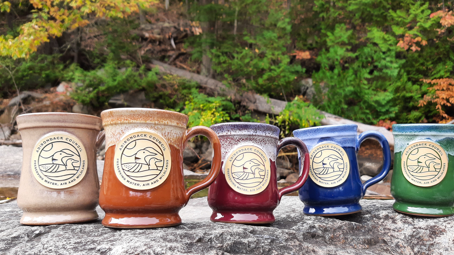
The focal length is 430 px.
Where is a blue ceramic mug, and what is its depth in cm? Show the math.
Location: (337, 169)
Edge pixels: (325, 215), (347, 124)
Apparent size = √((347 - 325)² + (215 - 124)²) = 94 px
Physical size ≈ 11.5 cm
Depth = focal length × physical size / apparent size = 430 × 11.5 / 94 = 52.6 cm
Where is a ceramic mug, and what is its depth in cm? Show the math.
Location: (148, 167)
Edge pixels: (134, 226), (161, 109)
Apparent size = √((161 - 134)² + (226 - 109)²) = 120 px
Physical size ≈ 12.2 cm
Depth = focal length × physical size / apparent size = 430 × 12.2 / 120 = 43.7 cm
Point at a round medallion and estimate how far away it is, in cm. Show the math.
Location: (142, 160)
Edge pixels: (140, 189), (144, 130)
Apparent size = √((144 - 140)² + (189 - 130)²) = 59 px
Physical size ≈ 6.0 cm
Depth = focal length × physical size / apparent size = 430 × 6.0 / 59 = 43.7 cm
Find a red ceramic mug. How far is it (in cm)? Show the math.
Location: (250, 173)
Edge pixels: (235, 222), (265, 124)
Apparent size = √((265 - 235)² + (222 - 124)²) = 102 px
Physical size ≈ 11.4 cm
Depth = focal length × physical size / apparent size = 430 × 11.4 / 102 = 48.1 cm
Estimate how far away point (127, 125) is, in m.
0.431
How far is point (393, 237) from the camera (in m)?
0.514
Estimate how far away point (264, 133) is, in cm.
47.5
